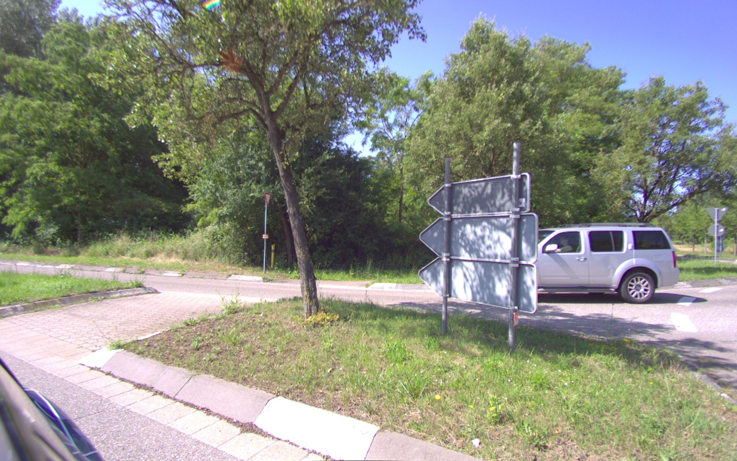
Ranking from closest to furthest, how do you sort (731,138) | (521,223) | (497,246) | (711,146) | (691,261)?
(521,223)
(497,246)
(691,261)
(731,138)
(711,146)

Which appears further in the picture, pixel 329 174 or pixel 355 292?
pixel 329 174

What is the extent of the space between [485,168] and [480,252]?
8.84 metres

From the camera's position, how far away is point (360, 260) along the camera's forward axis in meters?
17.8

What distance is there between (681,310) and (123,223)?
2639 cm

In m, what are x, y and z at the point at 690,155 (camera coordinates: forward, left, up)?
(12.92, -11.06, 2.42)

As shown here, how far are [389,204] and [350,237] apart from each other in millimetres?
6261

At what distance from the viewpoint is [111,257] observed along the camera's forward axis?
19.5m

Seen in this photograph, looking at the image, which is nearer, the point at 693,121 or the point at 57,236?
the point at 693,121

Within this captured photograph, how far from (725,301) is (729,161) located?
633cm

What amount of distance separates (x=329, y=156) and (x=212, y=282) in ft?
23.6

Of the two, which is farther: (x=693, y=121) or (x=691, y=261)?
(x=693, y=121)

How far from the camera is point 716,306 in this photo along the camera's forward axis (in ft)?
27.2

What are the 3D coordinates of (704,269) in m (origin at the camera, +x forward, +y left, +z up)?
(8.58, -7.66, -0.87)

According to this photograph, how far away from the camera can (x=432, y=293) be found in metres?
10.7

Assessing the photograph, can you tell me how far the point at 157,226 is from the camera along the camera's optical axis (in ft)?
78.3

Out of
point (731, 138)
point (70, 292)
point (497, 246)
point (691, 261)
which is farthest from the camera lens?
point (731, 138)

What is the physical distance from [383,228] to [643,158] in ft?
32.8

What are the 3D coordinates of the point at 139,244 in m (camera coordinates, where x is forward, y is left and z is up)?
(19.81, 11.55, -0.79)

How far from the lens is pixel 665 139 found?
13012 millimetres

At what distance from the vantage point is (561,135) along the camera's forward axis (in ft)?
37.5

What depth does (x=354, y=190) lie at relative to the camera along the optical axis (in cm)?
1610

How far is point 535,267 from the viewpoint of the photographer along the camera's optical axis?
3971 mm
